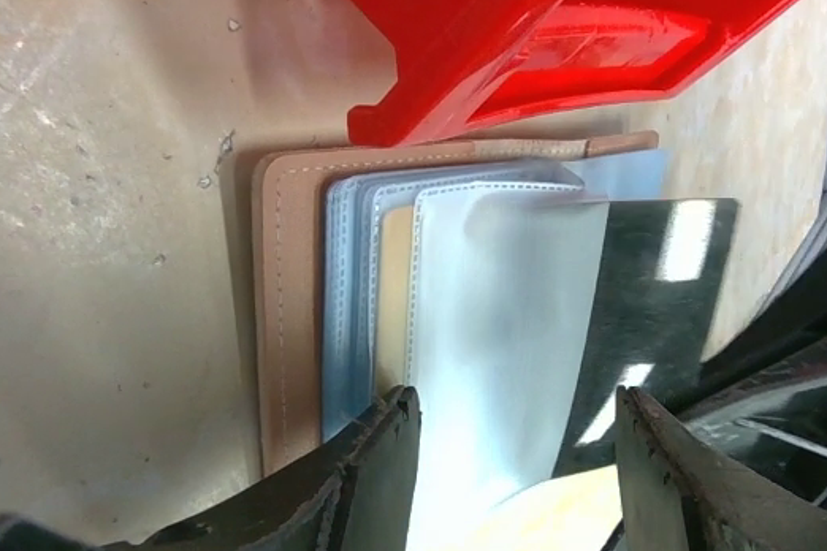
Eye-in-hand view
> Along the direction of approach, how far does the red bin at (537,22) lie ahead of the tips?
Estimated 0.9 centimeters.
